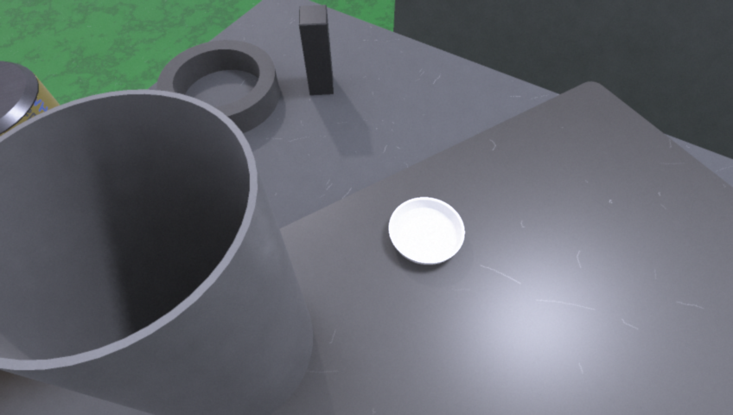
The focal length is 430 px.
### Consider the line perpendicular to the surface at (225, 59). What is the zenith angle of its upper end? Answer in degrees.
90

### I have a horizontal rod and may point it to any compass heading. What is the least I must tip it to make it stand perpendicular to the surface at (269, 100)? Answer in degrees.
0

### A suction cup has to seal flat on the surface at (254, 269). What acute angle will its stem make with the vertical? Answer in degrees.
90

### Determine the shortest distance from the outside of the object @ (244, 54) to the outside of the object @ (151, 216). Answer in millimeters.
130

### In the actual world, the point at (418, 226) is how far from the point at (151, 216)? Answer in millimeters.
178

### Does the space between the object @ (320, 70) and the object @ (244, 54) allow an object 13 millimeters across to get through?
Yes.

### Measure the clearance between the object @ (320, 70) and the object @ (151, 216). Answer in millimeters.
179

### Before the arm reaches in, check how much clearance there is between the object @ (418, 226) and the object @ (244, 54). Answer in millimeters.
152

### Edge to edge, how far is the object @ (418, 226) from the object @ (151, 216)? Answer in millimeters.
72

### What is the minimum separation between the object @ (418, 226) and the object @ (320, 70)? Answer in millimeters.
142

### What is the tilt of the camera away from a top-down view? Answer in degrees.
33

